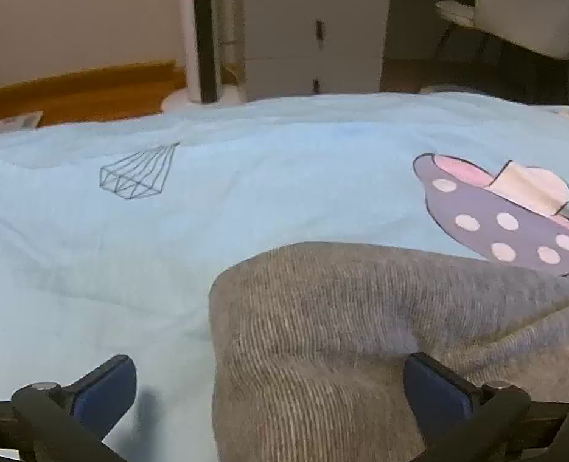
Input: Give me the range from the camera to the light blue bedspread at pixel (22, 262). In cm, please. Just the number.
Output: 23.2
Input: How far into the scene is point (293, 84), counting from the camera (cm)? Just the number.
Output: 127.2
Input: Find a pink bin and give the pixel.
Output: no pink bin in this image
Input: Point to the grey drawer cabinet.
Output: (314, 25)
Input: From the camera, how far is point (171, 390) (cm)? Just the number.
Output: 17.5
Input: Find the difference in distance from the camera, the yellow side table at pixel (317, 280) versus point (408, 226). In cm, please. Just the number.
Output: not visible
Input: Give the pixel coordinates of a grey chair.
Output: (540, 1)
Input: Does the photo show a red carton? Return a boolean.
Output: false
